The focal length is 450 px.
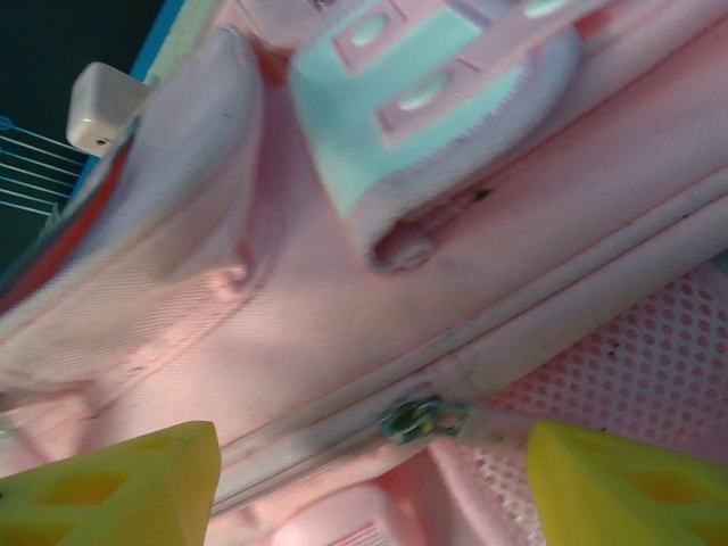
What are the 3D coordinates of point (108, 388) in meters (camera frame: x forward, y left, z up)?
(0.116, 0.068, -0.029)

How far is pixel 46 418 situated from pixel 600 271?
14.1 centimetres

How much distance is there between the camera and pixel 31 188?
59.6 centimetres

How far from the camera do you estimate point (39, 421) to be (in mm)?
118

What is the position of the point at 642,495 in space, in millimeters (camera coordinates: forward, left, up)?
(61, -38, -30)

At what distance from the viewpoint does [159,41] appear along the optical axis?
1.661 feet

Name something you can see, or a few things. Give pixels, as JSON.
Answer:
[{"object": "small metal zip slider", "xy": [421, 420]}]

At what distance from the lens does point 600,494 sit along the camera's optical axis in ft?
0.21

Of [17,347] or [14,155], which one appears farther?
[14,155]

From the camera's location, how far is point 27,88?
523 mm

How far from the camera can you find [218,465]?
0.313ft

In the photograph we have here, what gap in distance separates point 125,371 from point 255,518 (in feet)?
0.17

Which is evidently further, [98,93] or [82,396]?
[98,93]

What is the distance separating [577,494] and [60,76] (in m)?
0.67

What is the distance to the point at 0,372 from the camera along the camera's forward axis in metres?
0.10

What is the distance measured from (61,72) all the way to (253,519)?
0.62 meters

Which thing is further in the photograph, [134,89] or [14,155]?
[14,155]

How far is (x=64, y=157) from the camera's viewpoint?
0.59m
